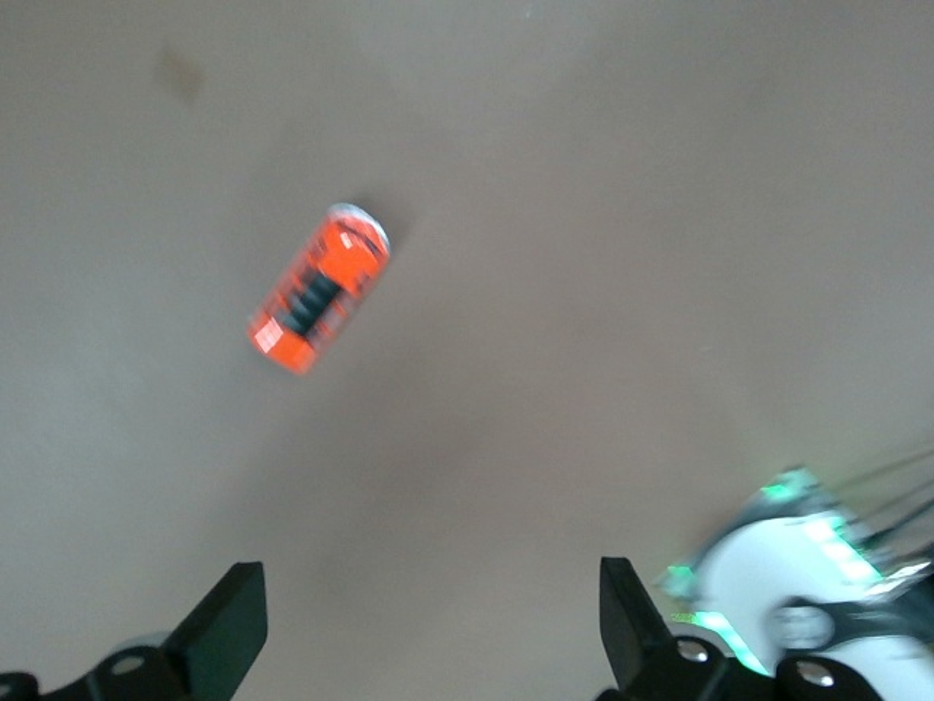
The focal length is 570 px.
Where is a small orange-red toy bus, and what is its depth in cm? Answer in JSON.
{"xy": [339, 266], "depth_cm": 39.4}
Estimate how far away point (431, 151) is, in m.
0.42
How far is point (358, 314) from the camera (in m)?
0.46
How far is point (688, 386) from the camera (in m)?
0.53
